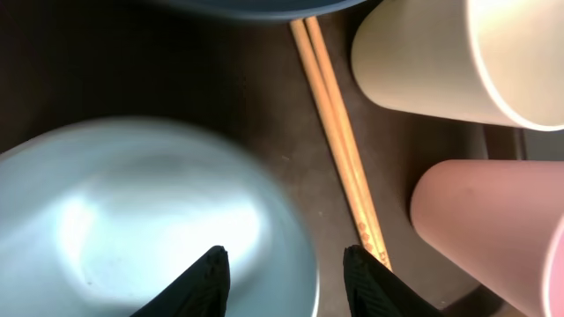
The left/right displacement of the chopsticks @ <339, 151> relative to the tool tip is 3.1 cm to the right.
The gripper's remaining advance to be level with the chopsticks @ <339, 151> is 7.0 cm.
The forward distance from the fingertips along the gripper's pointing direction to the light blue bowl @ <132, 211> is 3.5 cm.
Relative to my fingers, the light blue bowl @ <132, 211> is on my left.
